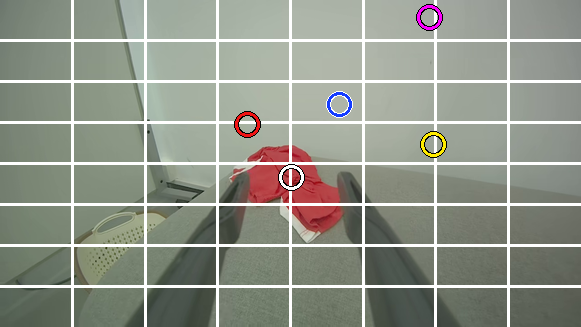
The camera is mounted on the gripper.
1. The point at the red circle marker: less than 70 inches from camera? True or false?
True
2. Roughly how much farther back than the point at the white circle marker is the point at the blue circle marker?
Along the optical axis, the point at the blue circle marker lies beyond the point at the white circle marker by 9.6 inches.
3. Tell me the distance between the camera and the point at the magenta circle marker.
From where the picture was taken, the point at the magenta circle marker is about 20.0 inches away.
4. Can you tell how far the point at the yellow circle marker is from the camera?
The depth at the point at the yellow circle marker is 24.0 inches.
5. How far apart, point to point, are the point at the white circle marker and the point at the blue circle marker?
The direct distance between the point at the white circle marker and the point at the blue circle marker works out to 14.0 inches.
